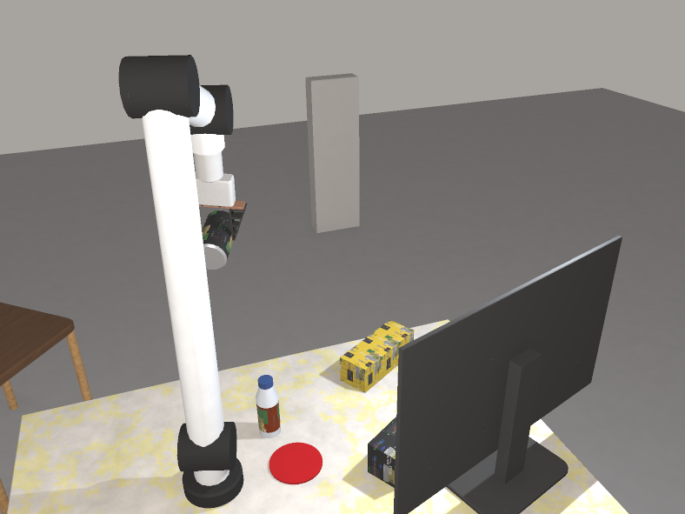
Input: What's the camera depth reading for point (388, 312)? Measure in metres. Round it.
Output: 2.8 m
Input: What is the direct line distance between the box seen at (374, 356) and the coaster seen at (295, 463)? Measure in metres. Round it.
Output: 0.3 m
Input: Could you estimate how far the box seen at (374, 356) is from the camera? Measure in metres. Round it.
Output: 1.4 m
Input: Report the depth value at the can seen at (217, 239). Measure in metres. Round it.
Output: 1.2 m
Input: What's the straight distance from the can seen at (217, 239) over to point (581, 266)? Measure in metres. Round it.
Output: 0.7 m
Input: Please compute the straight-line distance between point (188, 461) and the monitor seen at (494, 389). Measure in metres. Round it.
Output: 0.5 m
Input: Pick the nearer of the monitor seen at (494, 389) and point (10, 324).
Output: The monitor seen at (494, 389)
